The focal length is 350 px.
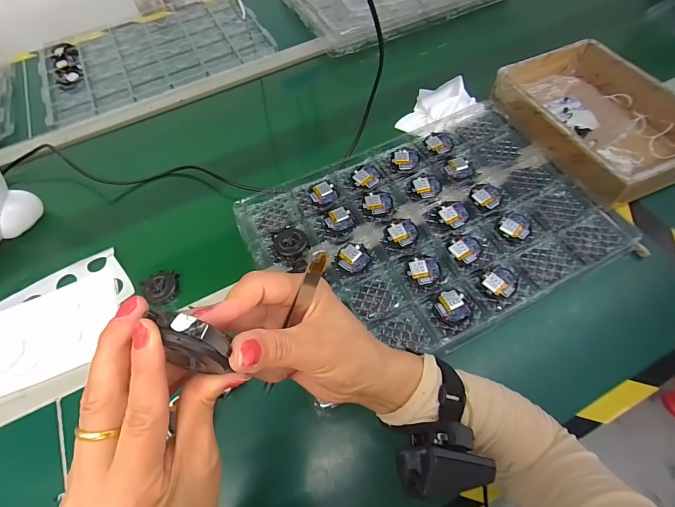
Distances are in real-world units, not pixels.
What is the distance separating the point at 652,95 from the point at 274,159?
2.176 feet

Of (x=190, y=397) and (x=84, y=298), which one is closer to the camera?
(x=190, y=397)

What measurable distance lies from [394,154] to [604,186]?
28.1cm

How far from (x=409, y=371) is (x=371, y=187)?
0.323 meters

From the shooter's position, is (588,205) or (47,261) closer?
(588,205)

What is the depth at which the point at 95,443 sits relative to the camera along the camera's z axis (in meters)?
0.148

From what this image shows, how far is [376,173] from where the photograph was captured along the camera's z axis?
1.713 ft

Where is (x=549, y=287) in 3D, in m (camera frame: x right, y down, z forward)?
(0.249, 0.040, 0.415)

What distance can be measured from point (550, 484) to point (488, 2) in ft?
2.837

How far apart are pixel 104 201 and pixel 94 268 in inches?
7.11

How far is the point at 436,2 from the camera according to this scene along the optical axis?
0.692 meters

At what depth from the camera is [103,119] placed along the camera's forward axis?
0.648 metres

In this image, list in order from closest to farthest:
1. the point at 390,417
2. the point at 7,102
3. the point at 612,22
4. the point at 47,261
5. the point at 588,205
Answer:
the point at 390,417, the point at 588,205, the point at 47,261, the point at 7,102, the point at 612,22

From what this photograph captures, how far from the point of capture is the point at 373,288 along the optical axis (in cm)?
44.3

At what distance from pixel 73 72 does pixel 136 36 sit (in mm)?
155

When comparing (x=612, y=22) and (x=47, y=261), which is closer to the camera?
(x=47, y=261)

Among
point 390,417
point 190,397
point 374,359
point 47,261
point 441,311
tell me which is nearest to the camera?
point 190,397

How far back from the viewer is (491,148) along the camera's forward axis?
1.767 feet

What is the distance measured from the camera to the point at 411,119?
0.599m

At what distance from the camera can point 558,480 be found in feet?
0.836

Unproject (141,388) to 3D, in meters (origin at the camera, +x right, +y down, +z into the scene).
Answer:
(-0.082, 0.056, 0.147)

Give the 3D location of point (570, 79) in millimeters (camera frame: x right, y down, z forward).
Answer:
(382, -285, 580)

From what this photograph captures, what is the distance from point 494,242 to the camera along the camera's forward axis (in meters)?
0.459
